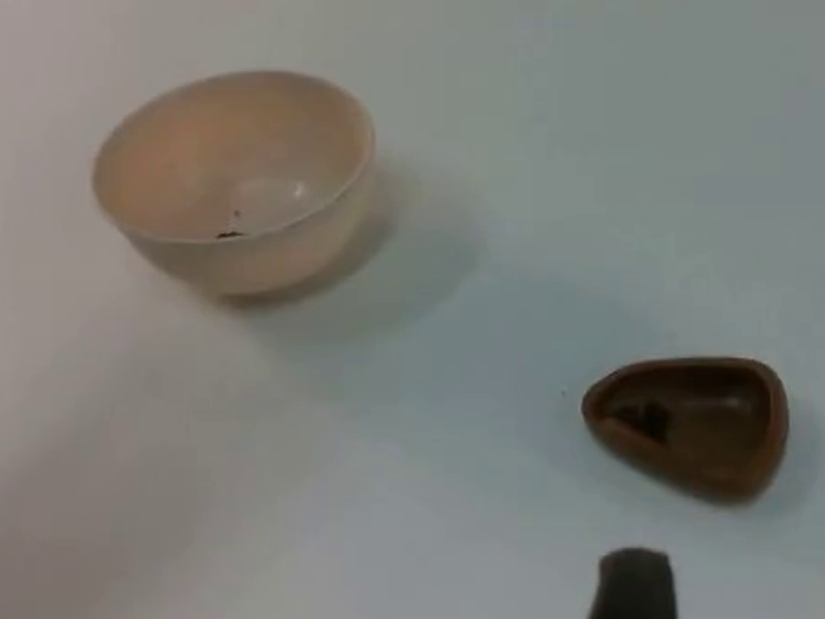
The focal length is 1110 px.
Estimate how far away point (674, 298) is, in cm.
59.2
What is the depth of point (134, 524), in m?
0.507
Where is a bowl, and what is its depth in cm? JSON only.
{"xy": [236, 181], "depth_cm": 65.5}
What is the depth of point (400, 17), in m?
0.802
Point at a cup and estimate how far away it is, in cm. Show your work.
Location: (690, 426)
Edges: (590, 430), (787, 430)
Apparent size = 787 - 590 = 197 px
Physical size ~ 8.9 cm
Distance from the camera = focal length * physical size / apparent size = 1110 * 8.9 / 197 = 50.1 cm
